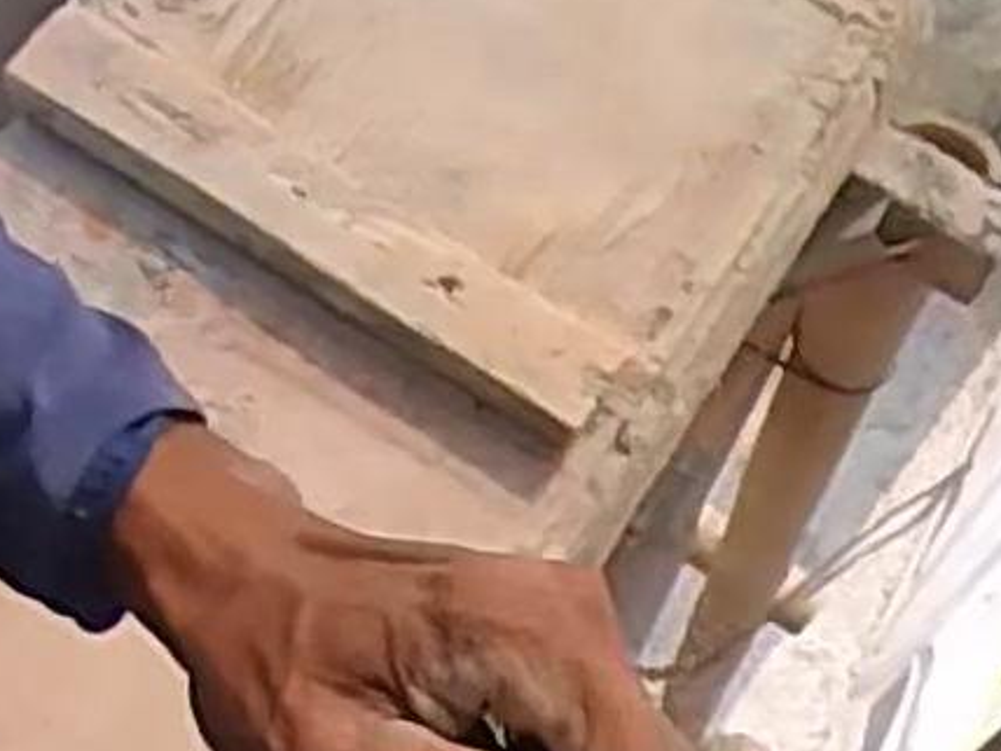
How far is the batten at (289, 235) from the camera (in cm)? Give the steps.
Opposite edges: (28, 43), (598, 400)
Actual size ~ 29.0 cm
Size in pixels = sqrt((598 - 28)**2 + (400 - 43)**2) = 673 px
Focal length ~ 1730 px
Depth = focal length * actual size / size in pixels = 1730 * 29.0 / 673 = 74.5 cm
